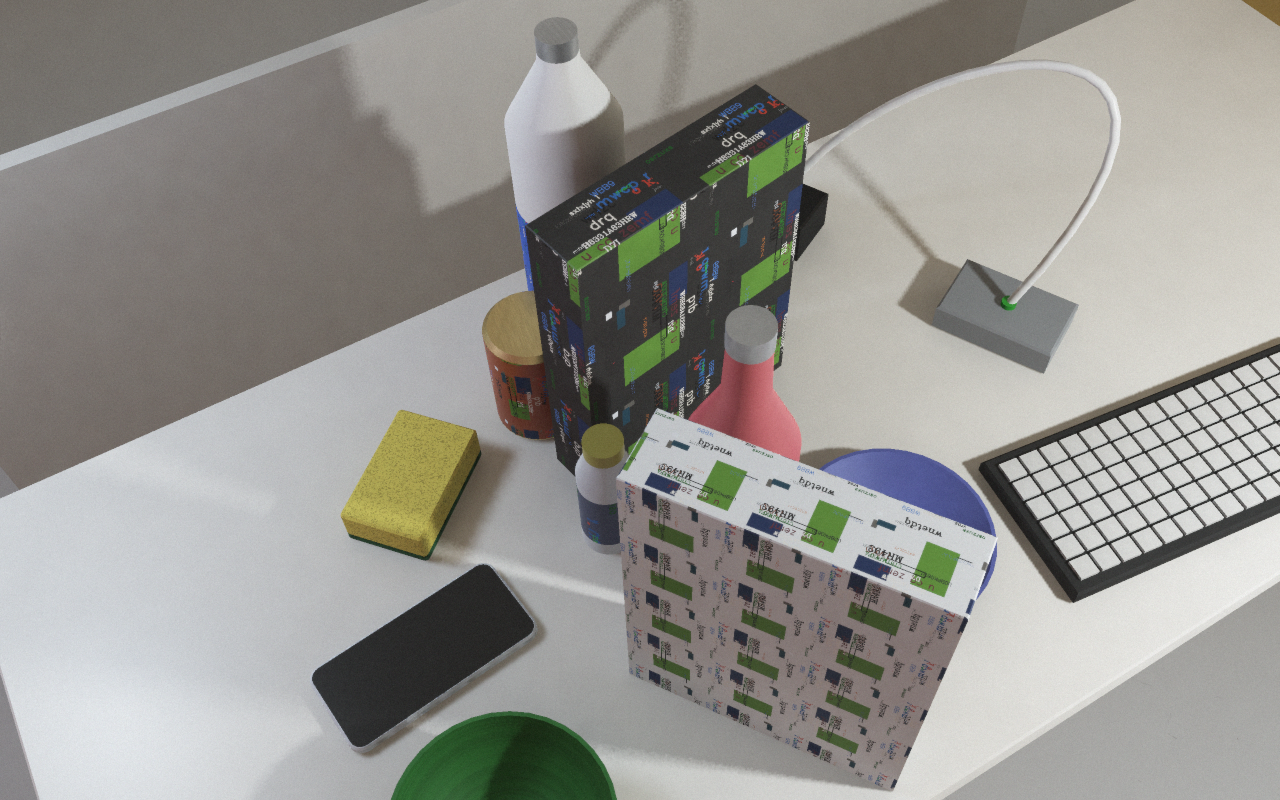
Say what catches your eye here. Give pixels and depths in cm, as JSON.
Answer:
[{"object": "sponge", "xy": [412, 485], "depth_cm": 95.4}, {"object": "bottle", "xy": [600, 486], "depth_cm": 87.8}]

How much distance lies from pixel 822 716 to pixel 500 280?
1.692 feet

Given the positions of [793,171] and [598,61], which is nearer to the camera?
[793,171]

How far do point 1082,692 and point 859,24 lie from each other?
927 mm

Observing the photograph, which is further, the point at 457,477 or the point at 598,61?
the point at 598,61

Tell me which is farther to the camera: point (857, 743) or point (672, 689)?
point (672, 689)

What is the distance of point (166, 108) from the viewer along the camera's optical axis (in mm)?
1104

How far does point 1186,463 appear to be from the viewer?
970mm

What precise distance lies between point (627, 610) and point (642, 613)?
12mm

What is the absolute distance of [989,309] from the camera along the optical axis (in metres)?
1.054

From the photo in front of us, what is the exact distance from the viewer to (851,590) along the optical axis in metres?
0.655

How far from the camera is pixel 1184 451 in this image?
0.977 meters

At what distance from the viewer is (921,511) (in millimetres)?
662

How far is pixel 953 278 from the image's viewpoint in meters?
1.112

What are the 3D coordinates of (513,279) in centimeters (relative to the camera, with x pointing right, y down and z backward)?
(-11.6, -11.0, -112.3)

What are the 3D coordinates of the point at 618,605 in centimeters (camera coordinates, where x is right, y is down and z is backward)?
(-1.6, 15.5, -92.7)

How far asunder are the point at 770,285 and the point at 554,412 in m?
0.194

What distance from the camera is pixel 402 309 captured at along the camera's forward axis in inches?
57.10
